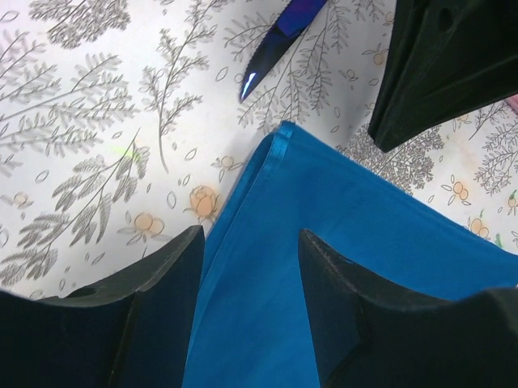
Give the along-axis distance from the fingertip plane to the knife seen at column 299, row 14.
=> Approx. 0.150 meters
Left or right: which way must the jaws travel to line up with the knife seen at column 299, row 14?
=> Right
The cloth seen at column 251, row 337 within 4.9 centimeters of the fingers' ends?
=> No
